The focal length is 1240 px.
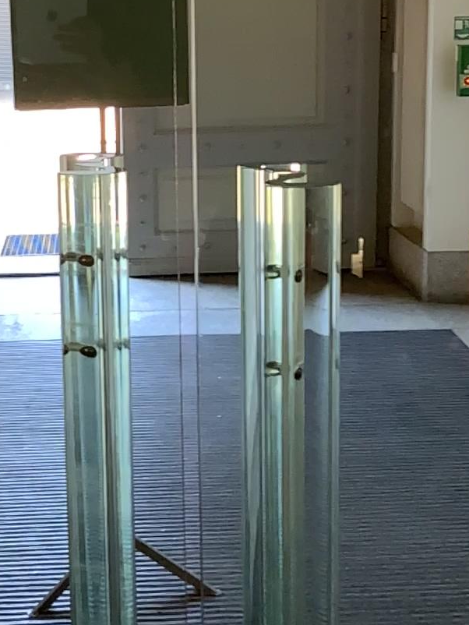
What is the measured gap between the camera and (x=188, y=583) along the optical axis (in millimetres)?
3650

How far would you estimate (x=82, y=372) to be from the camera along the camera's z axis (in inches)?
64.2

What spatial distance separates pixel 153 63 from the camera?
342cm

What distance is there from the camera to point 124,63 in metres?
3.41

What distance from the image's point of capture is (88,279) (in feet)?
5.19

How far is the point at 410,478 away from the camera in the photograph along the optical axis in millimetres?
4435

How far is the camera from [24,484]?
4.44m

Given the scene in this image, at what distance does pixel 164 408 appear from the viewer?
16.5 ft

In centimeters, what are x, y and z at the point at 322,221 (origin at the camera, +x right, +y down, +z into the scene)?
(10, -11, 146)

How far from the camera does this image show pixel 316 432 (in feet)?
4.67
